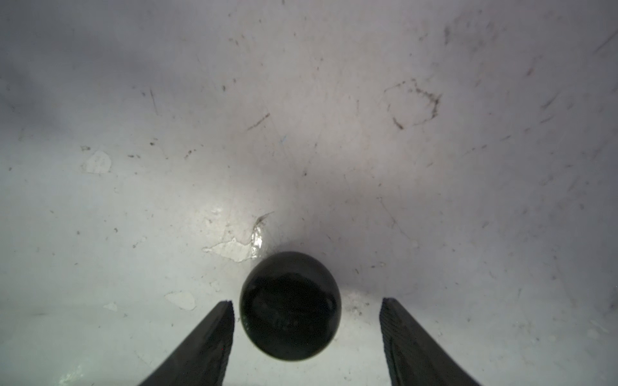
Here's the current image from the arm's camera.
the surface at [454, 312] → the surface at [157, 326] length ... 6.6 in
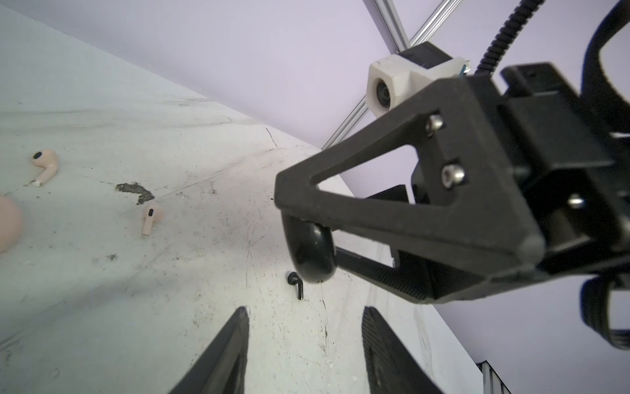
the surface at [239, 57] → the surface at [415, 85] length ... 17.9 in
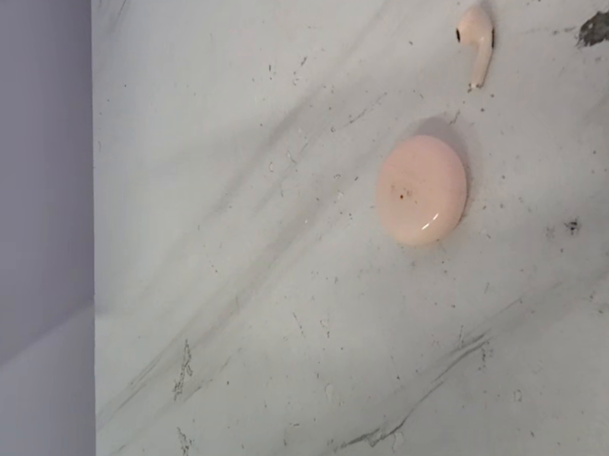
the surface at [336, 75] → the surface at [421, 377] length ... 6.7 in
